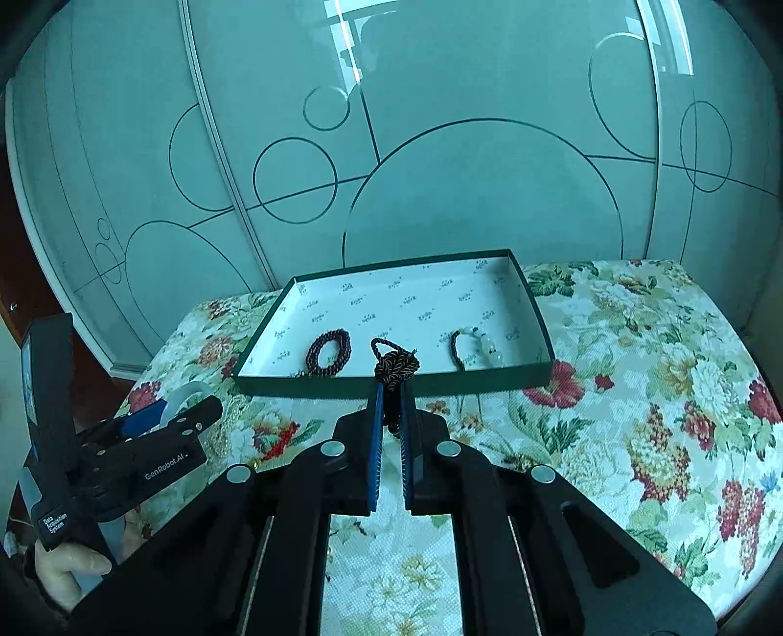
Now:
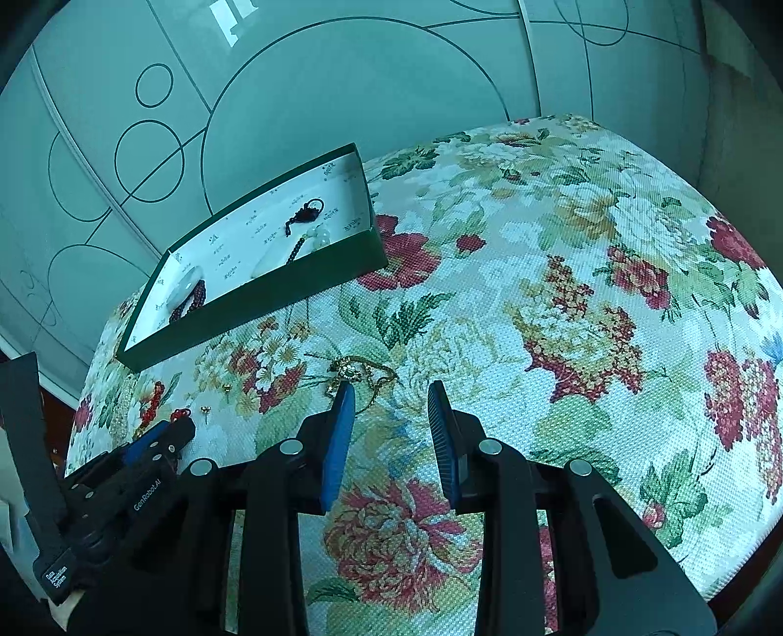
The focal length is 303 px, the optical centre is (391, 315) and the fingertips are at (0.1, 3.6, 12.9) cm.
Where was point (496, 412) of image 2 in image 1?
[612, 504]
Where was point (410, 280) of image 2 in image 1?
[564, 403]
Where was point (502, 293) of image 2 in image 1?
[622, 427]
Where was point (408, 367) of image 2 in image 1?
[563, 469]
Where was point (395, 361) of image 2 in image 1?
[554, 463]
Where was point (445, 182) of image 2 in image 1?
[584, 317]
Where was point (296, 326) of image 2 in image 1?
[470, 417]
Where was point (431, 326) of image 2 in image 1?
[578, 442]
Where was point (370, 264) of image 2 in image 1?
[536, 383]
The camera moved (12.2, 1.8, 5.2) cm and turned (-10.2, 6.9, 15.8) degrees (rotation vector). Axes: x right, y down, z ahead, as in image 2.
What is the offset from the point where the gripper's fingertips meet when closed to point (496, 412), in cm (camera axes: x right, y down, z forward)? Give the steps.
Match in image 1: (612, 504)
Lens distortion: too large to triangulate
Depth ~ 13.1 cm
Right of the camera ~ 4.9 cm
Down from the camera ~ 4.5 cm
Offset = (right, down, depth) - fingertips = (4.9, 4.5, 13.1) - (0.1, 3.6, 12.9) = (4.8, 0.9, 0.2) cm
Between the fingers? maybe
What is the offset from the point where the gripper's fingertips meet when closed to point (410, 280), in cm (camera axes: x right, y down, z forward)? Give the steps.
Match in image 1: (564, 403)
Lens distortion: too large to triangulate
Depth ~ 20.1 cm
Right of the camera = (x - centre x) * depth / focal length = (410 - 391) * 20.1 / 303 = 1.3 cm
Down from the camera = (y - centre y) * depth / focal length = (280 - 315) * 20.1 / 303 = -2.3 cm
Offset = (right, down, depth) - fingertips = (1.3, -2.3, 20.1) - (0.1, 3.6, 12.9) = (1.2, -5.9, 7.2) cm
Between the fingers? no
